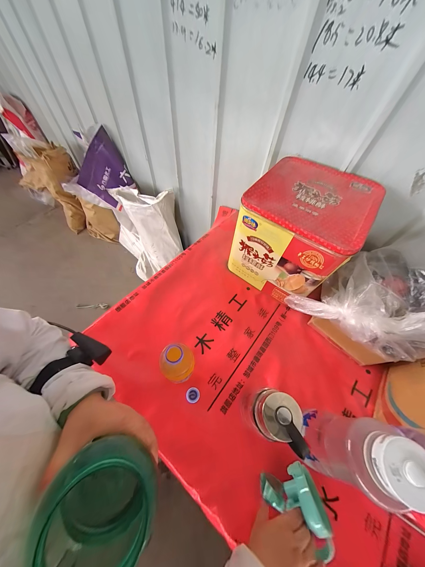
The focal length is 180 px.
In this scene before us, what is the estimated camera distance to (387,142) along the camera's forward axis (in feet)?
1.372

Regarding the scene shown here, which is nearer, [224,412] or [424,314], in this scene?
[424,314]

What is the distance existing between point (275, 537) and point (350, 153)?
2.597ft

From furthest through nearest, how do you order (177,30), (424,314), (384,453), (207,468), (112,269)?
(112,269)
(177,30)
(207,468)
(424,314)
(384,453)

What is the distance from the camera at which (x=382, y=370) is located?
1.654ft

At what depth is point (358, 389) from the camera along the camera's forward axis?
483 millimetres

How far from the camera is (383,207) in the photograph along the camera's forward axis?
0.513 m

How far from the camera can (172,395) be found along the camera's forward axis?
1.442ft

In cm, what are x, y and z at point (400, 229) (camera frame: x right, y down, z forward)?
(53.1, -15.4, 52.2)

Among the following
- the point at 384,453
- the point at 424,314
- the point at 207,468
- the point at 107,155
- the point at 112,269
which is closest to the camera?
the point at 384,453

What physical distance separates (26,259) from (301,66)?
7.796ft

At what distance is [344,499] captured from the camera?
37.3 cm

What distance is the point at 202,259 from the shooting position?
0.677m

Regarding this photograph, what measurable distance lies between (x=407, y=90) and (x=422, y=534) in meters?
0.855

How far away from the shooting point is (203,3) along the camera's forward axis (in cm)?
44.8

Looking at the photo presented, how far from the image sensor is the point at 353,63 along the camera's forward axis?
1.236 ft

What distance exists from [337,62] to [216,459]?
86.7 cm

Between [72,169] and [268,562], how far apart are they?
92.27 inches

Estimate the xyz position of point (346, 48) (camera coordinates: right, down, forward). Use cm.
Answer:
(26.7, -46.9, 36.9)

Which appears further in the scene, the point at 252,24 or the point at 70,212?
the point at 70,212

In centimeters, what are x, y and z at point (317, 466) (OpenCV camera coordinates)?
(19.1, 33.3, 33.6)

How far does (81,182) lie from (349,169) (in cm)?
140.4

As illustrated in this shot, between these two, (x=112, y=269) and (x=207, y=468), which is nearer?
(x=207, y=468)
